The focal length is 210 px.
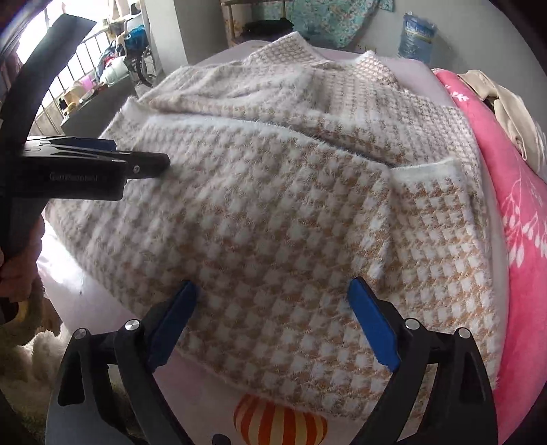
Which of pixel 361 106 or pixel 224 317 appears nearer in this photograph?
pixel 224 317

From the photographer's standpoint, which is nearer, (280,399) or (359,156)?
(280,399)

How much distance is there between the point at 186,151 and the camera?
0.148 meters

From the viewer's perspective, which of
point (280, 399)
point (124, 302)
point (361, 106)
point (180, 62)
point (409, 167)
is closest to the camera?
point (280, 399)

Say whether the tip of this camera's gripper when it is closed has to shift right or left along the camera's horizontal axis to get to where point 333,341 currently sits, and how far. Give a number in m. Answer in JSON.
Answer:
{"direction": "right", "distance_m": 0.031}

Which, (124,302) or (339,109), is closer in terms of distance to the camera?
(124,302)

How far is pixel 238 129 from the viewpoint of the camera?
146 mm

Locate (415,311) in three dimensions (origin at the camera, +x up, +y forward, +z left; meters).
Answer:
(-0.051, 0.096, -0.086)

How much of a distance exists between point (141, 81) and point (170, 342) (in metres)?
2.173

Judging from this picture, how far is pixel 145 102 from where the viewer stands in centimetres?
23.7

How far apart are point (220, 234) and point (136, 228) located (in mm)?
65

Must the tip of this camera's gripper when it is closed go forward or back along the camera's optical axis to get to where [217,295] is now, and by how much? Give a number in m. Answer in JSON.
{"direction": "back", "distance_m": 0.023}

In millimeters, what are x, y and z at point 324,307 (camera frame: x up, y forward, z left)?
(-43, 103, -28)

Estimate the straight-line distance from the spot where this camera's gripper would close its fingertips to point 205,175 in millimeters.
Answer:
83

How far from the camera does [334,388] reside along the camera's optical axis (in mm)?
80

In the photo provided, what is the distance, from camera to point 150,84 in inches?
53.38

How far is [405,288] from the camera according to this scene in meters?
0.105

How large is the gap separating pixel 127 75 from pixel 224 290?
1510 millimetres

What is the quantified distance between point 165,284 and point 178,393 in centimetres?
7.6

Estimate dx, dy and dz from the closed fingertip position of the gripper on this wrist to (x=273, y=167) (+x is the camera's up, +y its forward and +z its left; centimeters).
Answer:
(7.3, 0.1, -0.1)

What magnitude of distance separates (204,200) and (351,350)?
0.389 feet

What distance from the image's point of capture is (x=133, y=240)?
0.394 ft

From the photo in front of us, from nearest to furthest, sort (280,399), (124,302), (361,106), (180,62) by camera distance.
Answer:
(280,399) < (124,302) < (361,106) < (180,62)

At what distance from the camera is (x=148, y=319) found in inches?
2.79

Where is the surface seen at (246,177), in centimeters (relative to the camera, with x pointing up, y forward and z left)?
(3.0, 12.5, 1.5)

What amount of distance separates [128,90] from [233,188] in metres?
1.435

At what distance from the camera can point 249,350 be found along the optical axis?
96 millimetres
